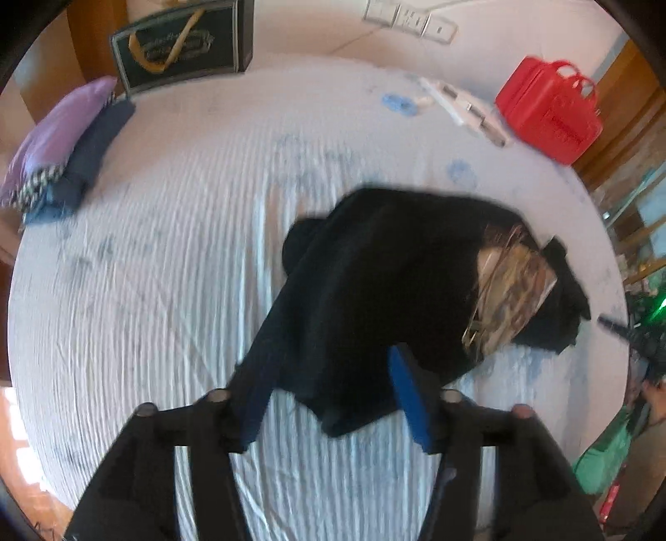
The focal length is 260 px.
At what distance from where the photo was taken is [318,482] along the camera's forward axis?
0.177 m

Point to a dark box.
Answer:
(182,42)

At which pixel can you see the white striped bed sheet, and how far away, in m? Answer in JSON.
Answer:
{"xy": [166, 291], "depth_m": 0.209}

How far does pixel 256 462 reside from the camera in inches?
6.87

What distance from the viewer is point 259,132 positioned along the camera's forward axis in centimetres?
29.5

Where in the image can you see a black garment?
(374, 291)

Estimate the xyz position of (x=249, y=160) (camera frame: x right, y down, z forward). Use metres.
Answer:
(-0.097, -0.143, 0.275)

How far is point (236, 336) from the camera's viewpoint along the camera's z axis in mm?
209

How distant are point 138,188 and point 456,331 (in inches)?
15.20

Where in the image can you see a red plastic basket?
[549, 108]

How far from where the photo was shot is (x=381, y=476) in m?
0.185

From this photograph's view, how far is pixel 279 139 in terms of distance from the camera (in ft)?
0.969

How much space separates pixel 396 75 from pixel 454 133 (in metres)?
0.216

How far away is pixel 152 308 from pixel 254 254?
0.116m

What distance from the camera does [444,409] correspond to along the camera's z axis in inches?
2.80

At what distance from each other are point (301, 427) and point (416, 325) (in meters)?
0.130

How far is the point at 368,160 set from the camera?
1.005 ft

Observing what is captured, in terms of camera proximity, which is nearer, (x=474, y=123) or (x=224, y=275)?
(x=224, y=275)

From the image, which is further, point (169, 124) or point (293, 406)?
point (169, 124)

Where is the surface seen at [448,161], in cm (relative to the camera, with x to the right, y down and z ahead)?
(18.7, -18.4, 34.2)
